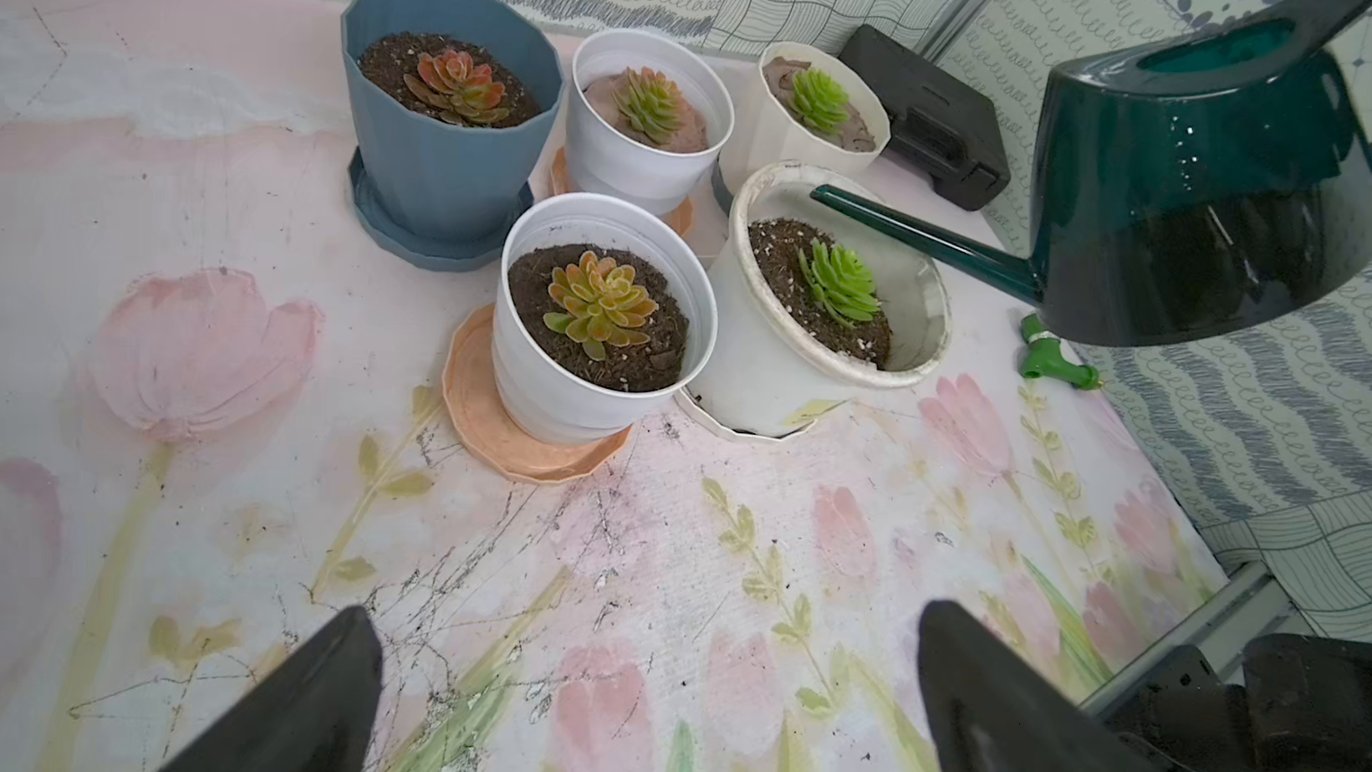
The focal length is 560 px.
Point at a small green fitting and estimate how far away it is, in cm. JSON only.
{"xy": [1047, 365], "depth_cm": 62.3}
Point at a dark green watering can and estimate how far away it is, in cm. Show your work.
Location: (1208, 167)
Edges: (1126, 50), (1218, 334)
Apparent size = sqrt((1218 - 1126)**2 + (334 - 50)**2) = 299 px
Actual size ~ 15.9 cm
Distance from the camera = focal length * actual size / apparent size = 560 * 15.9 / 299 = 29.8 cm
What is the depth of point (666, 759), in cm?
31.9
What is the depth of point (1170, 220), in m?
0.304
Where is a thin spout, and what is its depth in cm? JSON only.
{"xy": [997, 268], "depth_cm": 37.8}
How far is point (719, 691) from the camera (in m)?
0.347
